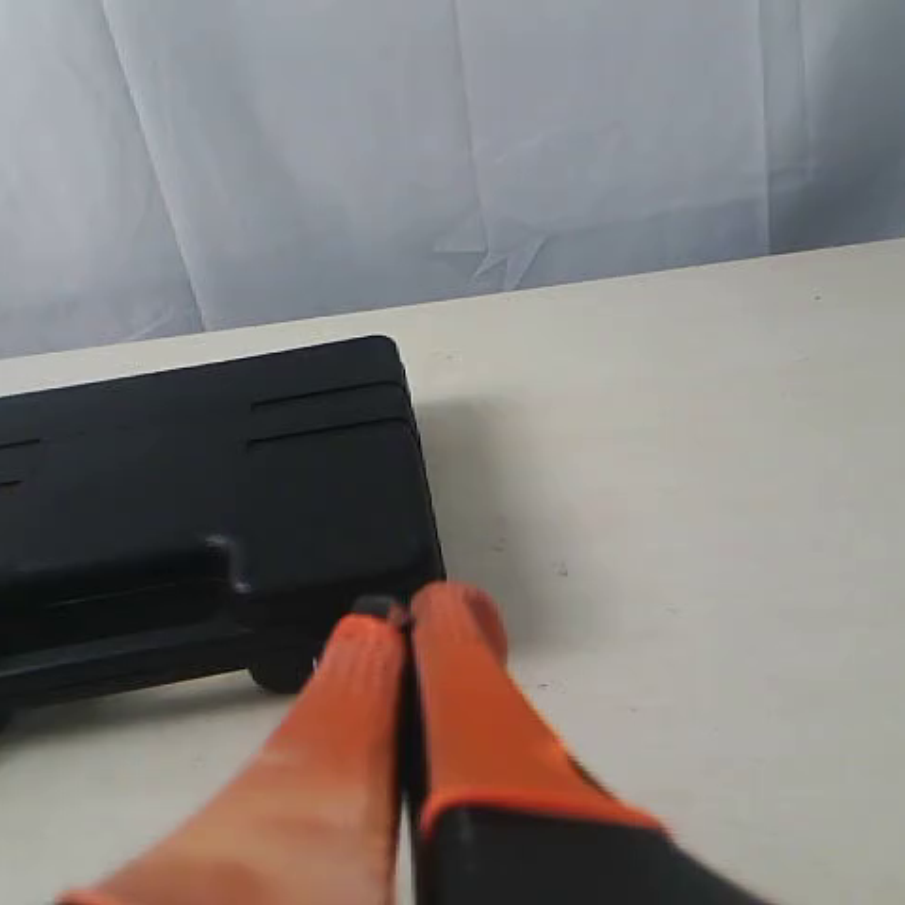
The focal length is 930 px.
Q1. The distance from the gripper fingertips to the black tool case at (132, 510) is what? Roughly is fine. Reply in plain English.
A1. 0.31 m, roughly.

